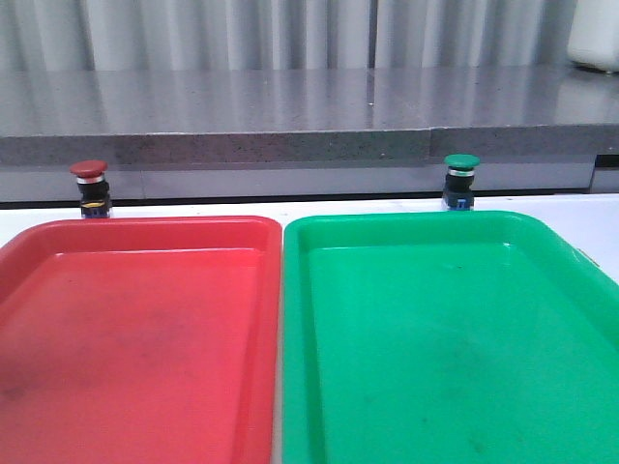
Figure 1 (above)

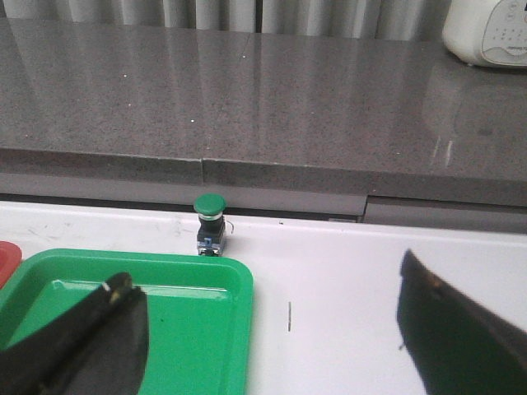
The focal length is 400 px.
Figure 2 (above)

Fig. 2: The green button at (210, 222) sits 485 millimeters from the camera.
